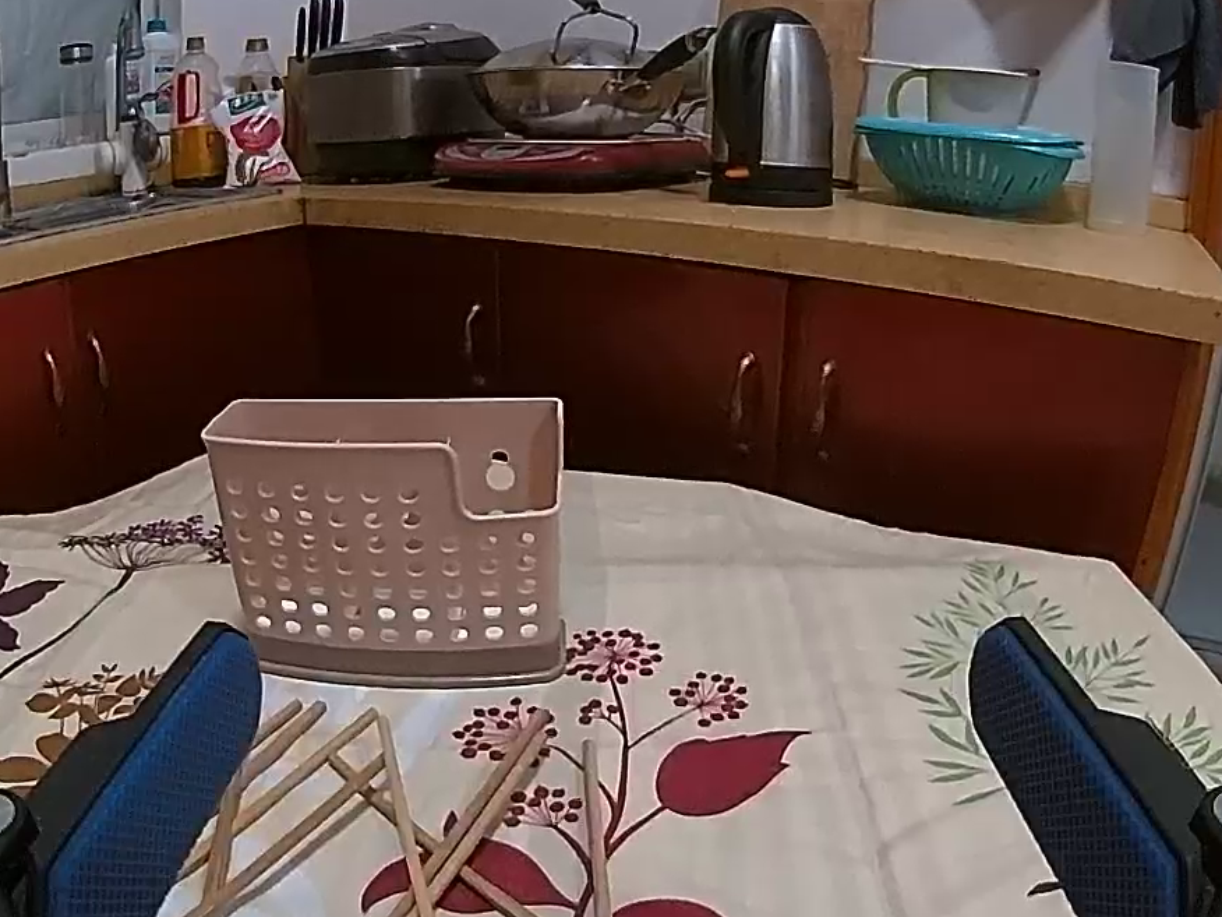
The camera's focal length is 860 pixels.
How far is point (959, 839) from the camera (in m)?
0.337
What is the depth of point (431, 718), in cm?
42.6
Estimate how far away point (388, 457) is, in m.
0.405
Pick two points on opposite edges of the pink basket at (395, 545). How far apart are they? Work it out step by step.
Physical span ≈ 15.8 cm
Edge pixels: (385, 402), (385, 683)
Span in pixels = 683 - 402 = 281 px
